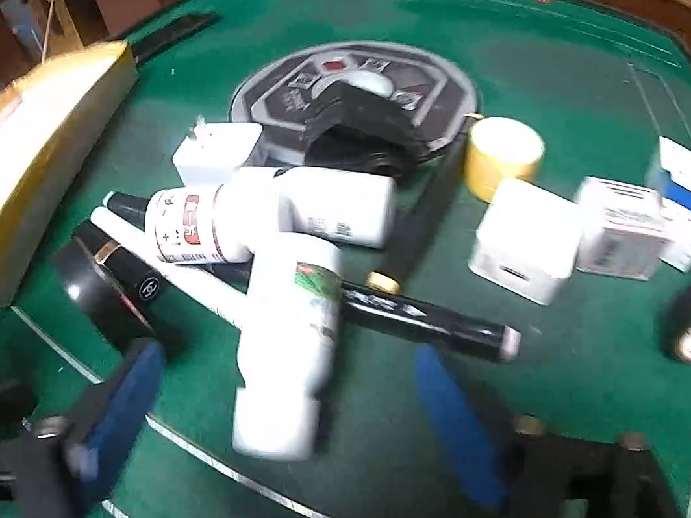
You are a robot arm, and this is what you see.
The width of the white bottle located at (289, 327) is 1.4 in.
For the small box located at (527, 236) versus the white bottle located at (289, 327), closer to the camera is the white bottle.
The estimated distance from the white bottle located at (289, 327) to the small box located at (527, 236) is 4.6 in.
